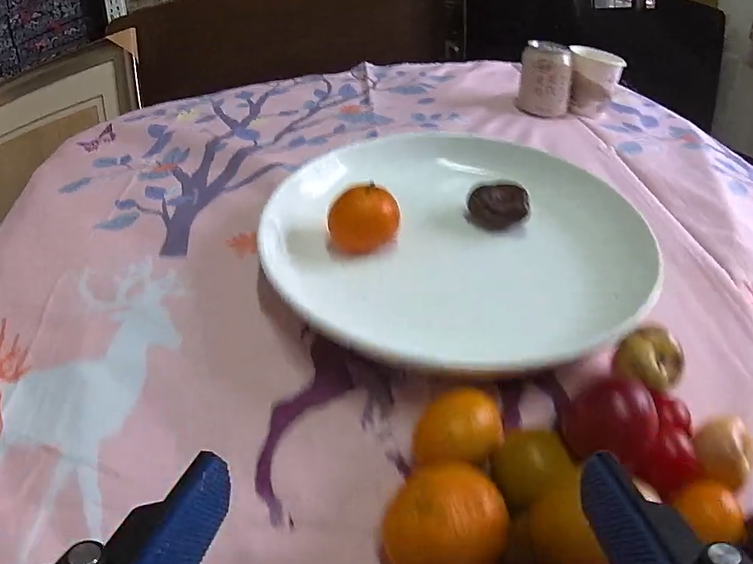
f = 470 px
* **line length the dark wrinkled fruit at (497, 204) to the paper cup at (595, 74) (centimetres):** 32.9
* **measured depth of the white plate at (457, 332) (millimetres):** 255
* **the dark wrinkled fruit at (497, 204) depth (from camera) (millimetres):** 313
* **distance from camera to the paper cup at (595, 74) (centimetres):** 48.2
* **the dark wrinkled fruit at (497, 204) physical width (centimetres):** 4.4
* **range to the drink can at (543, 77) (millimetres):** 487
